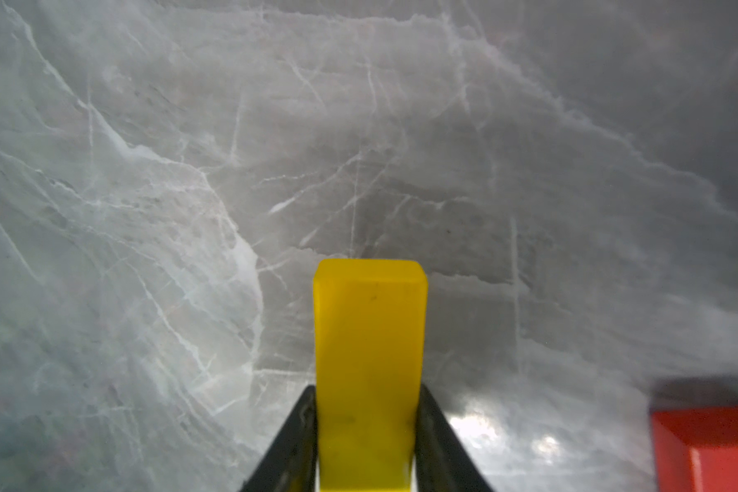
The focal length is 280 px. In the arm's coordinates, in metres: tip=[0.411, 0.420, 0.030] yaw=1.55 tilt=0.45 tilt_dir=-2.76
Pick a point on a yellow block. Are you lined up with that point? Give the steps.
Yellow block: at (365, 419)
Going straight down, the gripper lands at: (355, 402)
Offset right in the image ≈ 0.006 m
Offset up in the image ≈ 0.004 m
Image right, in the arm's axes = (cos(yaw), sin(yaw)) = (cos(1.55), sin(1.55)) = (0.021, 1.000)
Image up, in the arm's axes = (-sin(yaw), cos(yaw)) = (-1.000, 0.021)
Move = offset right × image right + offset up × image up = 0.006 × (0.021, 1.000) + 0.004 × (-1.000, 0.021) = (-0.004, 0.006) m
Goal = tip + move = (0.411, 0.420) + (-0.004, 0.006) = (0.407, 0.426) m
Length of the move = √((-0.004)² + 0.006²) = 0.007 m
Lined up (within 0.02 m)? 0.007 < 0.02, so yes
